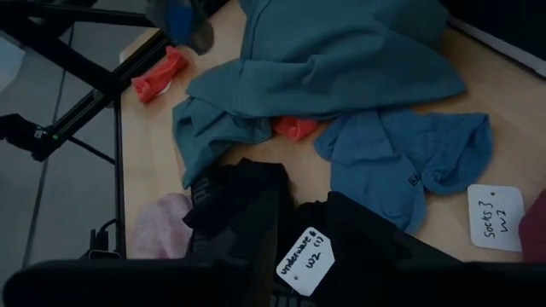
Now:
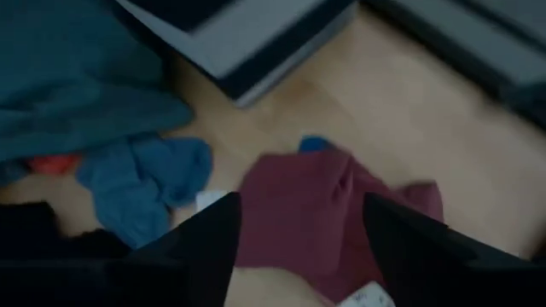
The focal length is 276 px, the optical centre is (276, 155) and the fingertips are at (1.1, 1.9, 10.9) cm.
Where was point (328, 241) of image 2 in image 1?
out of view
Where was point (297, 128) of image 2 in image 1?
out of view
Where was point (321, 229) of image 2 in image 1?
out of view
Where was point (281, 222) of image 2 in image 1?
out of view
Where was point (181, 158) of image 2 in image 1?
[448, 136]
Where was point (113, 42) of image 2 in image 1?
out of view
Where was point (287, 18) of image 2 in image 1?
out of view
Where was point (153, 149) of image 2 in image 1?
[406, 123]
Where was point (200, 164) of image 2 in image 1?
[475, 146]
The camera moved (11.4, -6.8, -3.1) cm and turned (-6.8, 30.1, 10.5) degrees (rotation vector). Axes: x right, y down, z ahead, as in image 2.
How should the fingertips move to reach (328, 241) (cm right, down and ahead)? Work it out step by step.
Match in image 1: out of view, so can't triangulate
Estimated depth ≈ 26.3 cm
Right of the camera = (x − centre x) × depth ÷ focal length = (328 − 276) × 26.3 ÷ 276 = 5.0 cm
Down from the camera = (y − centre y) × depth ÷ focal length = (241 − 155) × 26.3 ÷ 276 = 8.2 cm
From the fingertips = (right, down, depth) − fingertips = (5.0, 8.2, 26.3) − (1.1, 1.9, 10.9) = (3.9, 6.3, 15.4) cm
If I closed now, would that point be between the fingertips? no
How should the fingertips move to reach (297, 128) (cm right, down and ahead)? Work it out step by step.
Match in image 1: out of view, so can't triangulate
Estimated depth ≈ 33.0 cm
Right of the camera = (x − centre x) × depth ÷ focal length = (297 − 276) × 33.0 ÷ 276 = 2.5 cm
Down from the camera = (y − centre y) × depth ÷ focal length = (128 − 155) × 33.0 ÷ 276 = -3.2 cm
From the fingertips = (right, down, depth) − fingertips = (2.5, -3.2, 33.0) − (1.1, 1.9, 10.9) = (1.4, -5.1, 22.1) cm
If I closed now, would that point be between the fingertips? no
